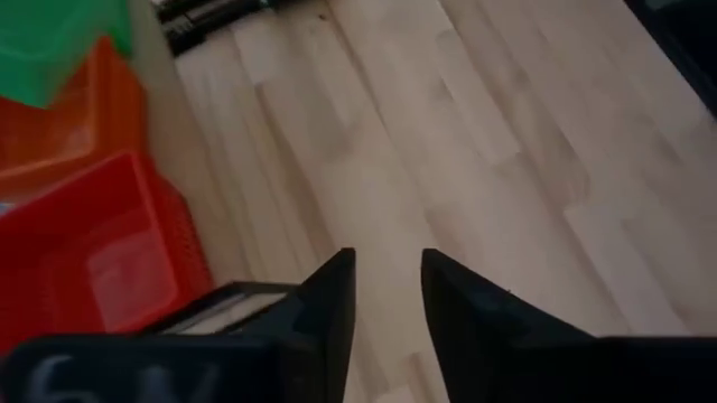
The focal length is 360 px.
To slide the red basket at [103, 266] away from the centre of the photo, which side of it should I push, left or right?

Right.

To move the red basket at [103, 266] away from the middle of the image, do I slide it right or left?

Left.

